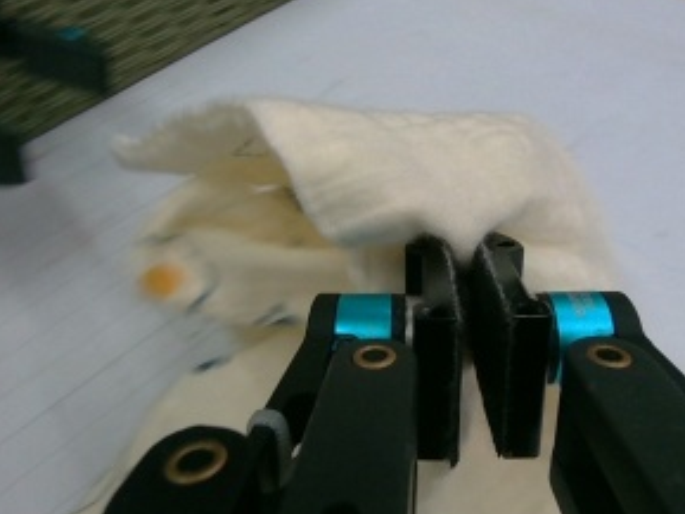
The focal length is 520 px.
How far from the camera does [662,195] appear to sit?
20.7 centimetres

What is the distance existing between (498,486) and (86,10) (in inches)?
13.43

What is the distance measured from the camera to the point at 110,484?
0.577 feet

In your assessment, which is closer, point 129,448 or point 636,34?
point 129,448

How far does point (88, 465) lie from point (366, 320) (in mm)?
151

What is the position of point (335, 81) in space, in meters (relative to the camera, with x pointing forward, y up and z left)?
(0.316, 0.107, 0.003)

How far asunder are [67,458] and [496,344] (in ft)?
0.563

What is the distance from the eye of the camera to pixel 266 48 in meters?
0.360

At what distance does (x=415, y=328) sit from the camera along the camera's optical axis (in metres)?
0.081

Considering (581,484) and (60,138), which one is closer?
(581,484)

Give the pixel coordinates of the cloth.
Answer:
[378,174]

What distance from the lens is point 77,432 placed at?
197 mm

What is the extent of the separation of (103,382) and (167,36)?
24.8 cm

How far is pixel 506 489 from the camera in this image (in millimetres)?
143

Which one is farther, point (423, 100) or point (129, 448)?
point (423, 100)

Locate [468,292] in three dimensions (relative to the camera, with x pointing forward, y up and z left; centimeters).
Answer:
(10.1, -0.7, -2.5)

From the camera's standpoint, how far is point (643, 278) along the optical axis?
7.22 inches

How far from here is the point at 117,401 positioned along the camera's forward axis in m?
0.202
